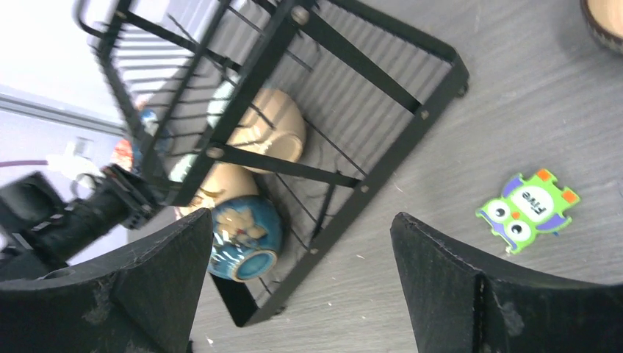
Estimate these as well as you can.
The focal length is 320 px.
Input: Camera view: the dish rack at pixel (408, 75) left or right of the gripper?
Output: right
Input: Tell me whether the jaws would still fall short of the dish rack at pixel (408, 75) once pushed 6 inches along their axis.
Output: yes
